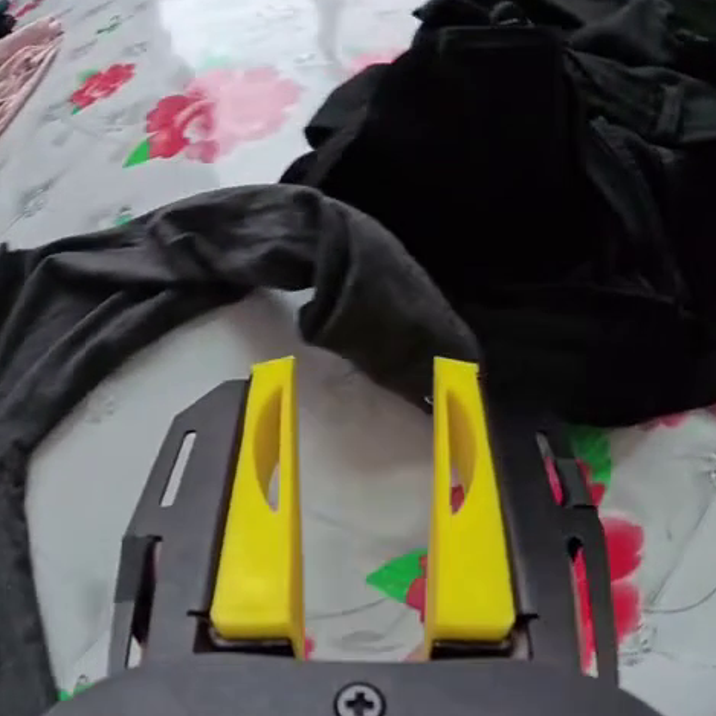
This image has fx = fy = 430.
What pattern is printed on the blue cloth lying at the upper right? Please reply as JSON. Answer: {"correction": "The cloth at the upper right is black, not blue", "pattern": "none visible, it looks plain"}
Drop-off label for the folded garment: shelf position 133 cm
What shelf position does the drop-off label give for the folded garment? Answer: The label gives a shelf position of 133 cm.
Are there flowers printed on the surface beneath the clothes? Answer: Yes, the pale surface is printed with red and pink flowers.
I want to know how far the spot at column 222, row 252 is from the camera. Answer: The spot at column 222, row 252 sits about 291 millimeters away.
Which of these two is further from the camera: the spot at column 251, row 8, pixel column 704, row 274? Answer: The spot at column 251, row 8 is deeper.
Camera-to-pixel column 84, row 608 range? Answer: Roughly 242 millimeters from the viewpoint.
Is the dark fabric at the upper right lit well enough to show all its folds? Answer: No, much of it is so dark that most of its folds are lost in shadow.
Which is the more faraway one, pixel column 60, row 379 or pixel column 545, row 350? Answer: Pixel column 60, row 379 is further.
